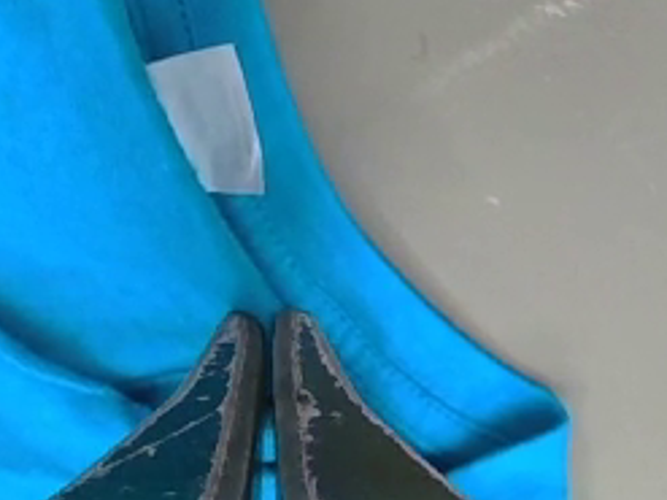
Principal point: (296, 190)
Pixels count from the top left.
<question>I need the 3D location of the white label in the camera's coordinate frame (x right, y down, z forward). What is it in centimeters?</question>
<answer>(-1.6, -1.7, 18.5)</answer>
